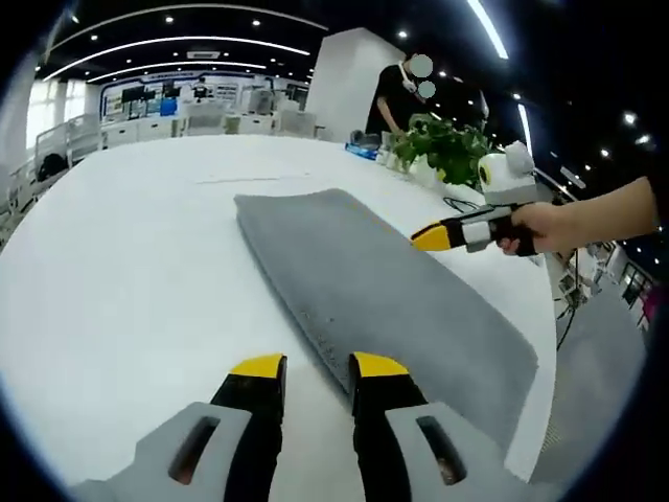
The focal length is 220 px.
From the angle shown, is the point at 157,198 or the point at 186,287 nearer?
the point at 186,287

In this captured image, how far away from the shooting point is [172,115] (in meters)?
1.906

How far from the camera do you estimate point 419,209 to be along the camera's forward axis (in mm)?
474

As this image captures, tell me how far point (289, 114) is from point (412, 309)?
9.324ft

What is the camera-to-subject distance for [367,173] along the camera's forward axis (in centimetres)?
64.0

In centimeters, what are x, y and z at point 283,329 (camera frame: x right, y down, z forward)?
(-3.1, 5.3, 14.9)

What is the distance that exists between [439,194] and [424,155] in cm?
15.2

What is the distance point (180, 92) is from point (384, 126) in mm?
5184

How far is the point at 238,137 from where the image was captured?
74.2cm

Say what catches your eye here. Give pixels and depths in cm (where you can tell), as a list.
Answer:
- white table (114, 272)
- potted plant (450, 153): 61.1 cm
- grey towel (377, 288): 16.9 cm

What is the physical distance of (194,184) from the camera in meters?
0.312

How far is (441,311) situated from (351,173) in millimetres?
501

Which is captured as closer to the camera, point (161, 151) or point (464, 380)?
point (464, 380)

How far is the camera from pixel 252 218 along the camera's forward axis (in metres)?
0.216

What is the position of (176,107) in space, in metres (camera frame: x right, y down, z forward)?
(-2.055, -1.994, 1.965)

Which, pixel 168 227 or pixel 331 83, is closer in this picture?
pixel 168 227

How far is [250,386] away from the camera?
0.240 feet

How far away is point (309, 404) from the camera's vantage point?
10.9cm
